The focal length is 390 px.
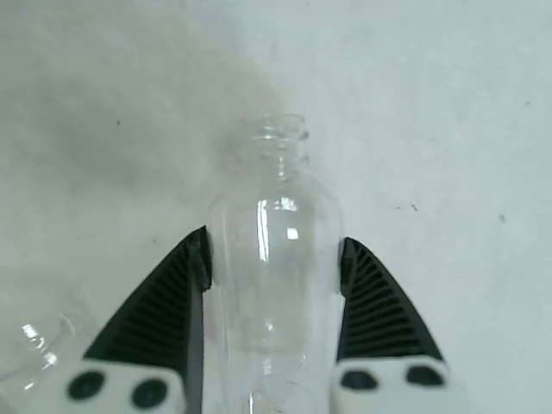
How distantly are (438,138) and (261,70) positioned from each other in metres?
0.065

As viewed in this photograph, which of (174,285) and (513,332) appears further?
(513,332)

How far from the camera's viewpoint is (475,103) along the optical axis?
0.426 feet

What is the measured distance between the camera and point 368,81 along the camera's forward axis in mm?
128

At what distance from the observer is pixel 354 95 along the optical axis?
130 mm

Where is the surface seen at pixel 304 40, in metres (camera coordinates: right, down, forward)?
(0.006, -0.053, 0.124)

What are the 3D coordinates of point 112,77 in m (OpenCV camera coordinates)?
(-0.057, -0.043, 0.130)

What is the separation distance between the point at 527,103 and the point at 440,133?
2.9cm

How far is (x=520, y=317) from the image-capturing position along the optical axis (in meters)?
0.163

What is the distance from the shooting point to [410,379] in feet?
0.254

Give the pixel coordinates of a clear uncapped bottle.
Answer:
(280, 172)

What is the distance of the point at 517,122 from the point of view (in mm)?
132

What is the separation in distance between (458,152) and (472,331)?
0.264ft

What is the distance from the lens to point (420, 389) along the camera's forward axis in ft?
0.247

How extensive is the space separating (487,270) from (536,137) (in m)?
0.053

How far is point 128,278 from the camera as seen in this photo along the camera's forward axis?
16.1 centimetres
